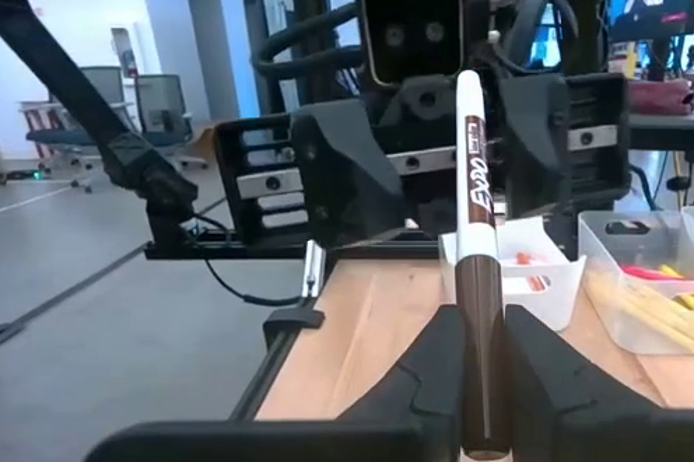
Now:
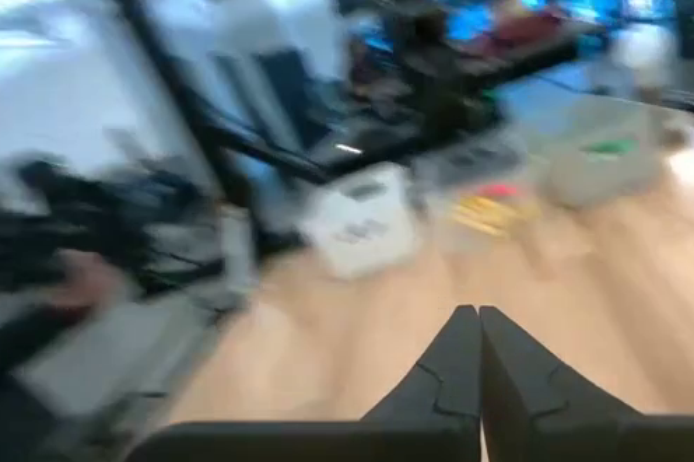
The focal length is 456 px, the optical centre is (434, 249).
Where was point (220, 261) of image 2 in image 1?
hidden
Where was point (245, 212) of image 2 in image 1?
hidden
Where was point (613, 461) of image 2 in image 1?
on the gripper
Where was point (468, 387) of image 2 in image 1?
on the gripper
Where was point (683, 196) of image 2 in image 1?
out of view
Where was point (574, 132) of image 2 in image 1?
out of view
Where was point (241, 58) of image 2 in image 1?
[277, 5]
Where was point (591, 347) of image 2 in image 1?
out of view
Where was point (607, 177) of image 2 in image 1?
out of view
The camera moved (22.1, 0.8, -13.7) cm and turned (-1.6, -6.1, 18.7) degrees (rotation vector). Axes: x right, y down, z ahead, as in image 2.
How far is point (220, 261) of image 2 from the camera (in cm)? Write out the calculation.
Same point in image 1: hidden, so can't triangulate
Estimated depth ≈ 81.4 cm
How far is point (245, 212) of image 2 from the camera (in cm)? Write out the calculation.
Same point in image 1: hidden, so can't triangulate
Estimated depth ≈ 74.6 cm
